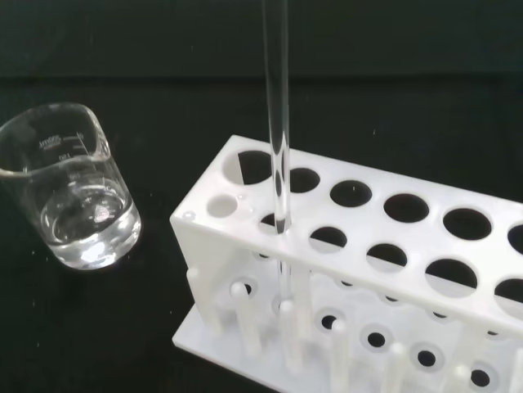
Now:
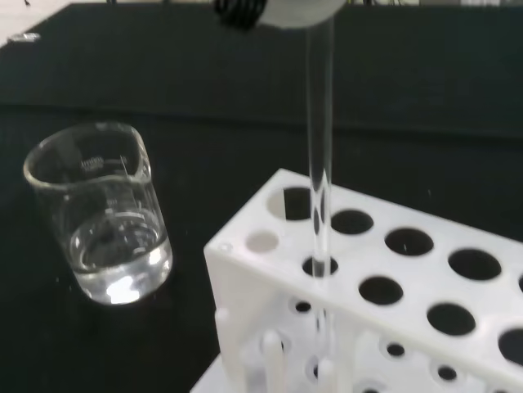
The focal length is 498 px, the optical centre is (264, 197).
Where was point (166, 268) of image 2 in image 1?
[136, 229]
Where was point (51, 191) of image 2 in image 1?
[15, 178]
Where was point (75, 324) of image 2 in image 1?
[57, 291]
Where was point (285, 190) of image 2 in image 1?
[239, 154]
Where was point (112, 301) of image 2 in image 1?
[88, 266]
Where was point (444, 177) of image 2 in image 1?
[384, 115]
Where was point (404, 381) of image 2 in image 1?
[356, 306]
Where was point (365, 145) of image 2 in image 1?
[311, 89]
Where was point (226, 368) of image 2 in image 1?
[202, 315]
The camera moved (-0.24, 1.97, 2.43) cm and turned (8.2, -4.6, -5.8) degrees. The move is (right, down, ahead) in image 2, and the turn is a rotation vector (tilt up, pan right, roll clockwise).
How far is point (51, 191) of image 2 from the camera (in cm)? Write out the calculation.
In image 1: (15, 178)
Lens distortion: small
Without the rotation = (15, 178) rotated by (-8.2, 4.6, 5.8) degrees = (62, 226)
Parallax in y = 226 − 191 = 35 px
Pixels from centre = 226 − 197 = 29 px
Depth = (focal length × move down − pixels from centre × move ahead) ÷ parallax = (498 × 1.97 − 29 × 2.43) ÷ 35 = (981.06 − 70.47) ÷ 35 = 910.59 ÷ 35 = 26.0 cm
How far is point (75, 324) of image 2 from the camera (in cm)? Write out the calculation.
In image 1: (57, 291)
Lens distortion: small
Without the rotation = (57, 291) rotated by (-8.2, 4.6, 5.8) degrees = (84, 343)
Parallax in y = 343 − 324 = 19 px
Pixels from centre = 343 − 197 = 146 px
Depth = (focal length × move down − pixels from centre × move ahead) ÷ parallax = (498 × 1.97 − 146 × 2.43) ÷ 19 = (981.06 − 354.78) ÷ 19 = 626.28 ÷ 19 = 33.0 cm
